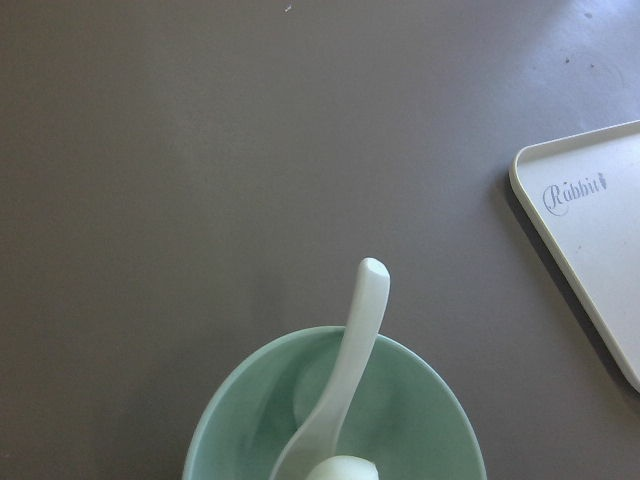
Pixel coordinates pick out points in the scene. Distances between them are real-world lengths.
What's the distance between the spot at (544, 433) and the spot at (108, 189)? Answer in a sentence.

I'd say 30.9 cm.

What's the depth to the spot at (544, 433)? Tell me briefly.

Roughly 29.5 cm.

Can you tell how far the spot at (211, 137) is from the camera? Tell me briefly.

Around 31.2 cm.

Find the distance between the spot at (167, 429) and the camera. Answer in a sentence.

Its depth is about 23.2 cm.

